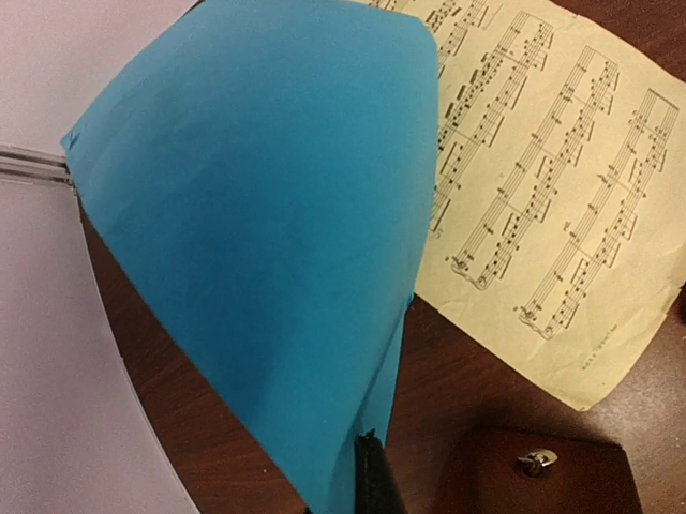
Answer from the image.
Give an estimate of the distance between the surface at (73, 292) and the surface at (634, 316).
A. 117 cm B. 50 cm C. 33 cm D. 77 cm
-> B.
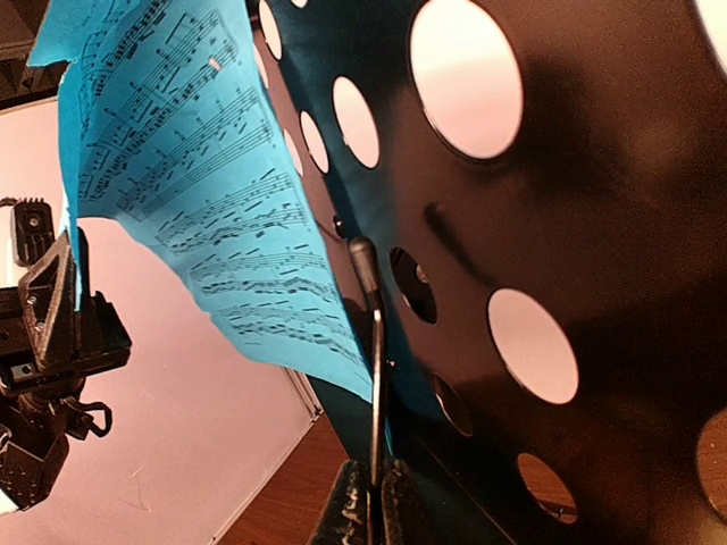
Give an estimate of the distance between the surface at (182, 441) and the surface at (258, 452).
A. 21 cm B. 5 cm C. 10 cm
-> A.
